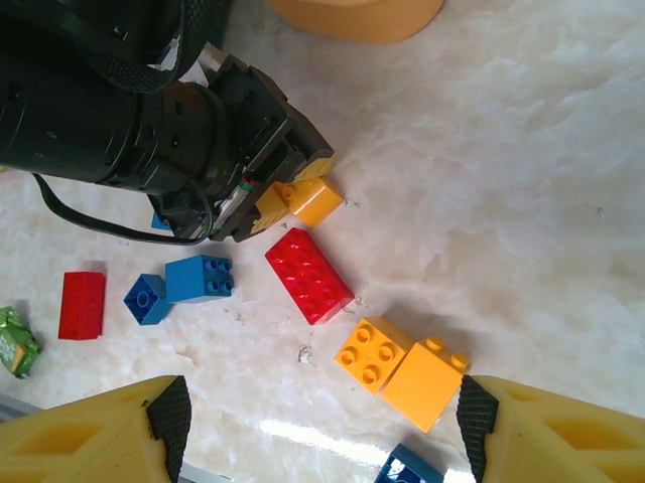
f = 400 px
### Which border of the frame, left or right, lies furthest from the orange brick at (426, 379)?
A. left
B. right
A

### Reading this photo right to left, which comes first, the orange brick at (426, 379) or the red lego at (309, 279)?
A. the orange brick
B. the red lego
A

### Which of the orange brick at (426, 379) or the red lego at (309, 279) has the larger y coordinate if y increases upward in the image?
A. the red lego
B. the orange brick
A

